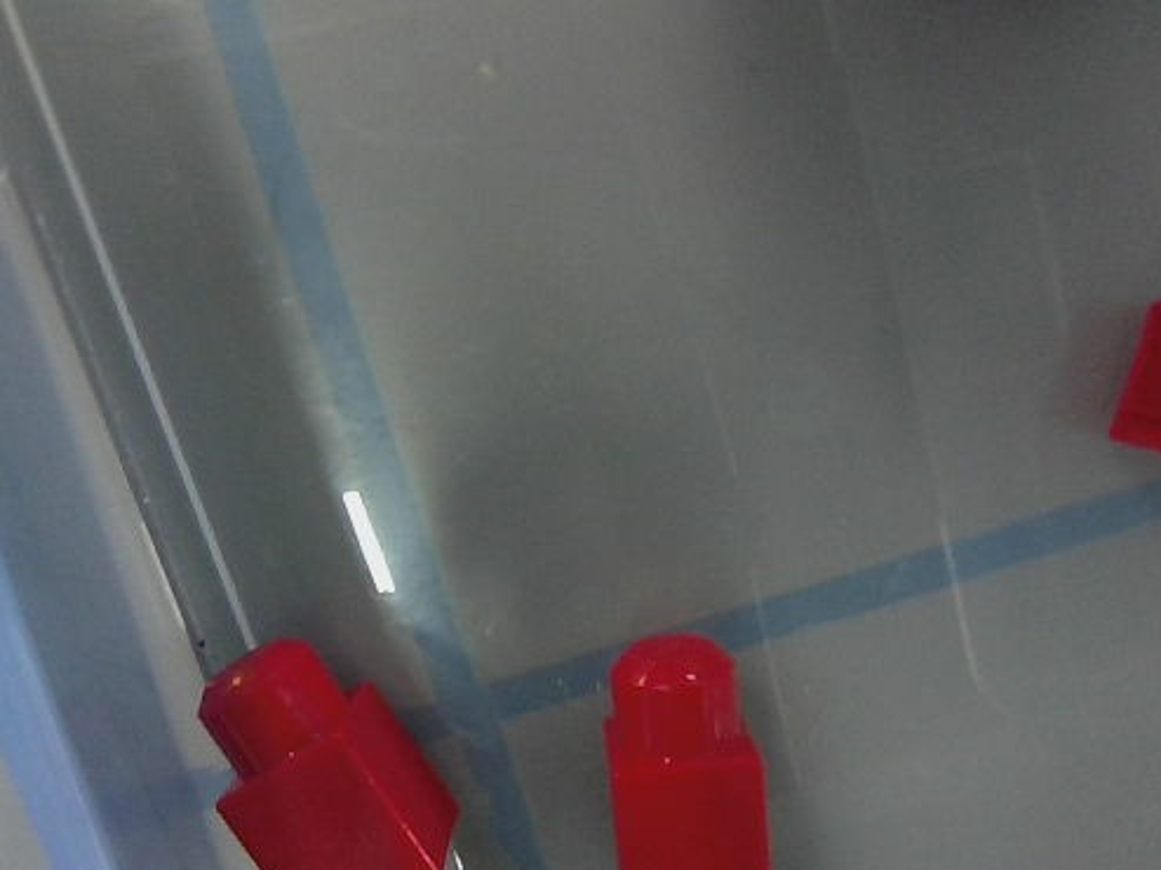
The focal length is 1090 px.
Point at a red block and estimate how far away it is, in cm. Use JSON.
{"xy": [687, 763], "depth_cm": 21.6}
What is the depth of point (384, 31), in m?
0.227
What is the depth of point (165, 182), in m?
0.230
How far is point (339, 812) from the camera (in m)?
0.216
